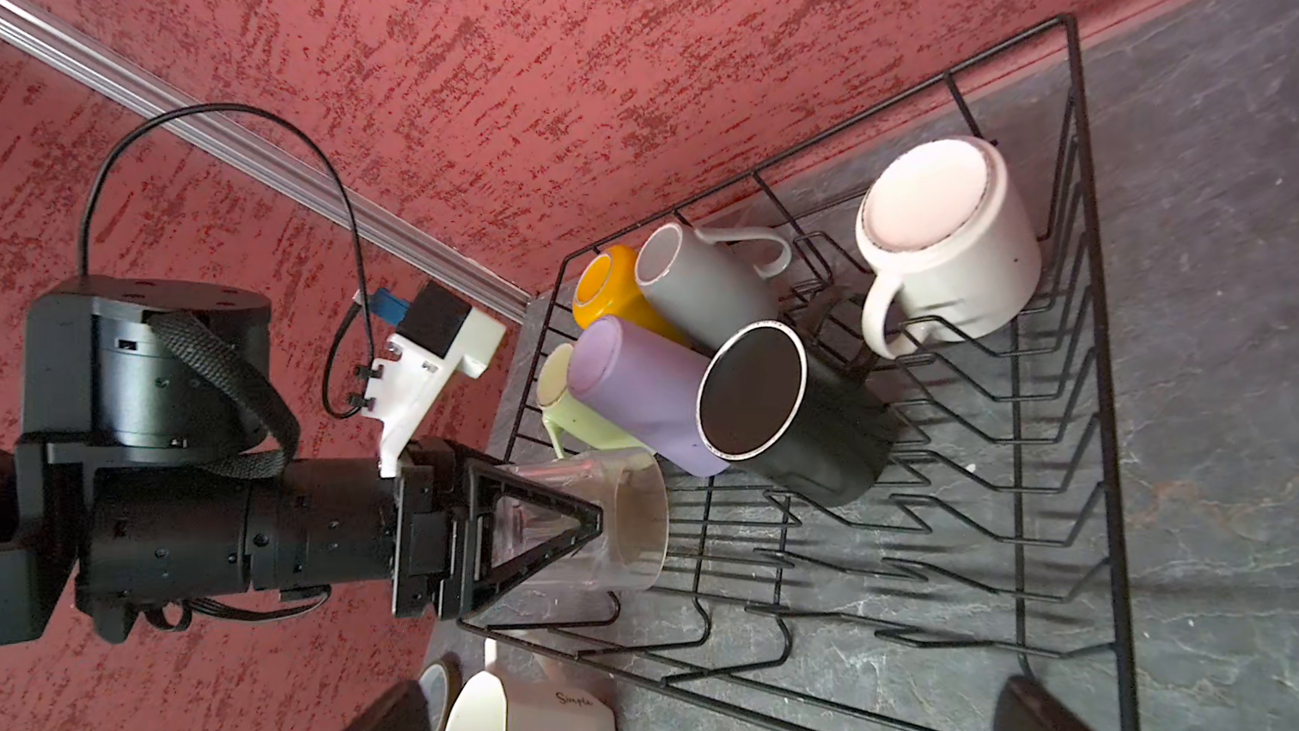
Would the camera flash's light be weaker by the time it reached the yellow cup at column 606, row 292 than at the black mug at column 795, row 425? Answer in JSON.

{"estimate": "yes"}

Is it wrong to say that the white mug at column 944, row 231 sits left of the lilac tumbler from the camera's point of view? Answer in JSON.

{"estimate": "yes"}

If the gripper ignored the item closer to the image's top edge, which of the white mug at column 944, row 231 or the black mug at column 795, row 425 would it pick? Answer in JSON.

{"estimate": "the black mug"}

If you numbered the white mug at column 944, row 231 and the lilac tumbler from right to left, which would get number 1: the white mug at column 944, row 231 or the lilac tumbler? Answer in JSON.

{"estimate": "the white mug"}

To get the yellow cup sharp after focusing on the black mug at column 795, row 425, would the focus have to move farther out? Answer in JSON.

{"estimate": "yes"}

